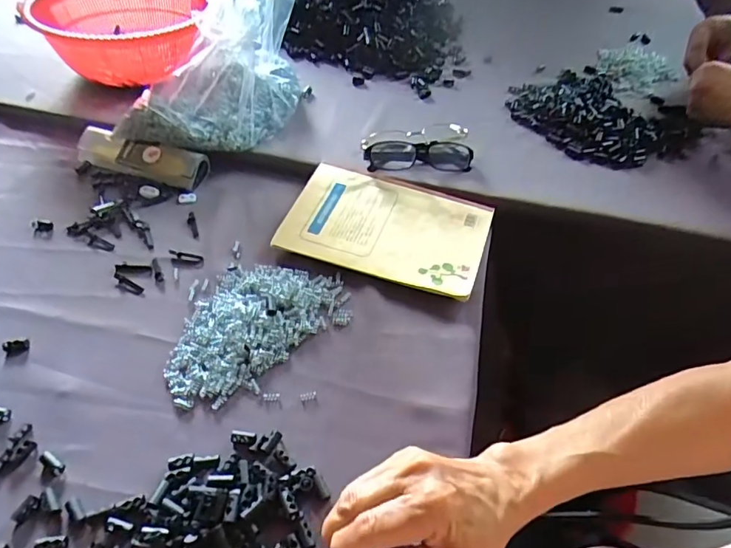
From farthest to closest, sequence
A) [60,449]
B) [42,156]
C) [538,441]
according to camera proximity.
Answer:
[42,156] > [60,449] > [538,441]

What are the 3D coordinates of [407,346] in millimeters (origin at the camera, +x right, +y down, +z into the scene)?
(39, 66, 454)

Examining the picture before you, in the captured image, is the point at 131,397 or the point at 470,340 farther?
the point at 470,340

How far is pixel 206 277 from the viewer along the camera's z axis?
0.50 m

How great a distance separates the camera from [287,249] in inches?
20.25

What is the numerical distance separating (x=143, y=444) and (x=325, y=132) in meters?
0.45

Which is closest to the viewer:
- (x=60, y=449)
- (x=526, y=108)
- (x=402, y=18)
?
(x=60, y=449)

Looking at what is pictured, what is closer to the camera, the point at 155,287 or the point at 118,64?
the point at 155,287

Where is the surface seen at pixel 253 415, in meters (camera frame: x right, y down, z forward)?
(-0.089, 0.113, 0.398)

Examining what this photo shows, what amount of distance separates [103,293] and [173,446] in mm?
186

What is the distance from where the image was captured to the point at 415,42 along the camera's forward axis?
0.83 metres

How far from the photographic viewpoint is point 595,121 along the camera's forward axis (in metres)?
0.67

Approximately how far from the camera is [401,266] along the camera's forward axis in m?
0.50

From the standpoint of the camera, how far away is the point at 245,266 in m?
0.51

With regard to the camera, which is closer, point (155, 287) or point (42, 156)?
point (155, 287)

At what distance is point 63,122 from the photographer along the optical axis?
0.67 m

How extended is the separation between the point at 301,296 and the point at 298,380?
86 millimetres

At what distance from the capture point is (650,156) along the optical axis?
2.126ft

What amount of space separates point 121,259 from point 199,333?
140 mm

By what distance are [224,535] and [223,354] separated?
14.5 centimetres

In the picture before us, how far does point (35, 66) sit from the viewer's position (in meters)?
0.76

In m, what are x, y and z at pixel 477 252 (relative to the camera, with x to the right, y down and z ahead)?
(0.116, -0.022, 0.516)

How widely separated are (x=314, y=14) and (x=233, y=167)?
1.212 ft
